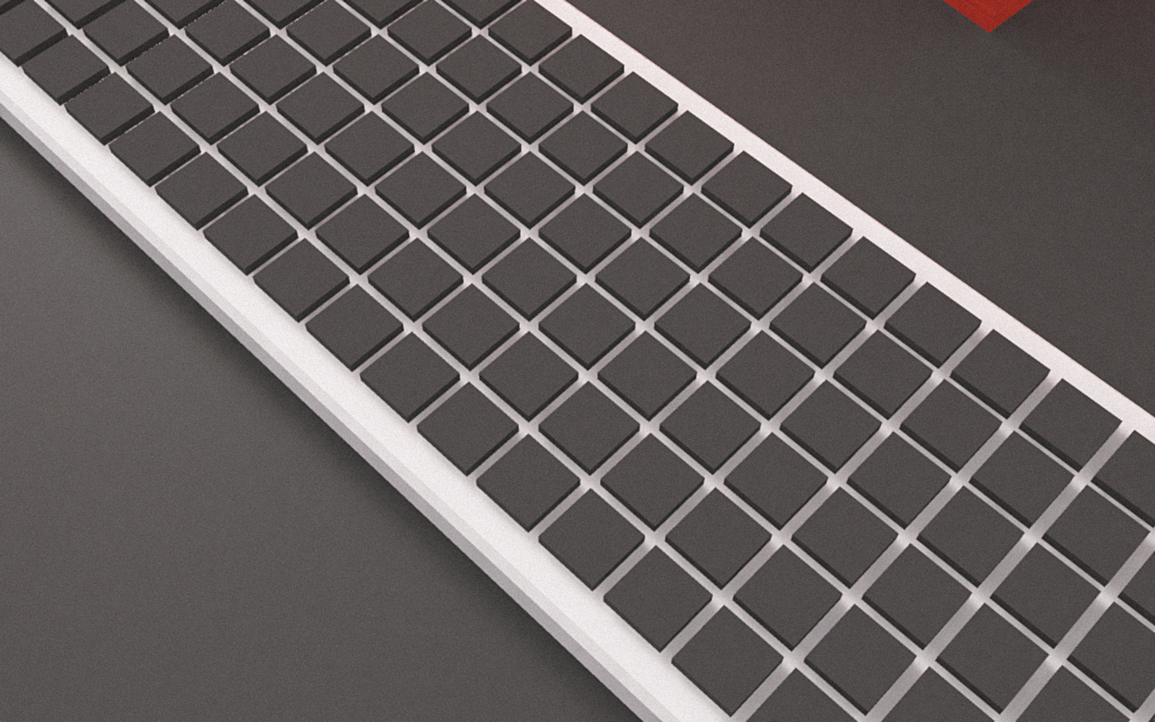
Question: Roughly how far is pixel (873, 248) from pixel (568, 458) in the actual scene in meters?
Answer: 0.092 metres.

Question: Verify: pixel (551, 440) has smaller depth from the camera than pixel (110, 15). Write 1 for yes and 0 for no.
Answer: 1

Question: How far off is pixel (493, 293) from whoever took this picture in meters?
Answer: 0.328 metres.

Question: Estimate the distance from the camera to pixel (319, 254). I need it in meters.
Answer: 0.329 metres.

